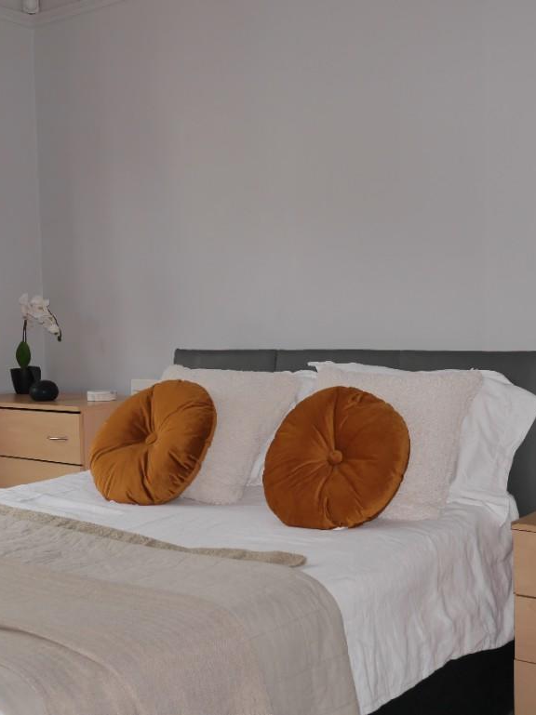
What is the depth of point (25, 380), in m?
4.021
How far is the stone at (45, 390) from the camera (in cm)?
372.4
